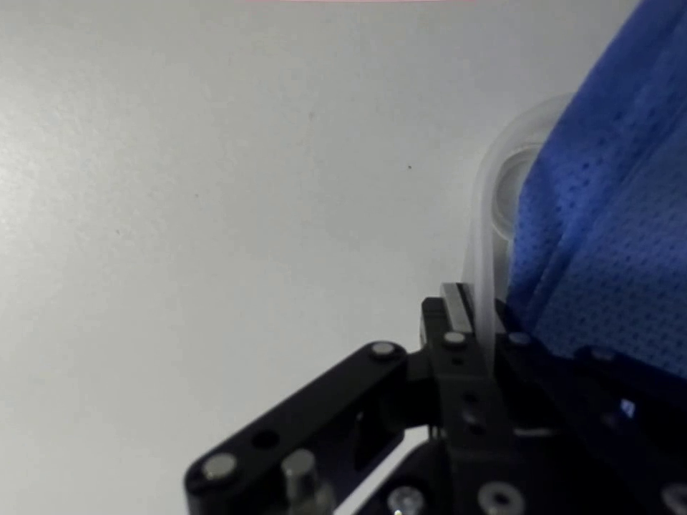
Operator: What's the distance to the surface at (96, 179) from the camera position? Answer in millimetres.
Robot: 193mm.
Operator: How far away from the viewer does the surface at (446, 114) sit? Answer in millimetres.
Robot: 175mm.
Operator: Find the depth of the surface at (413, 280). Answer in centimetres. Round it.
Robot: 20cm.
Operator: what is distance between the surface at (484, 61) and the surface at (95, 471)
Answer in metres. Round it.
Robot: 0.23m.
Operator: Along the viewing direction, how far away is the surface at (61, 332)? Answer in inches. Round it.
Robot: 9in.
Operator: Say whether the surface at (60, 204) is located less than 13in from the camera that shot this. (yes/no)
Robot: Yes.
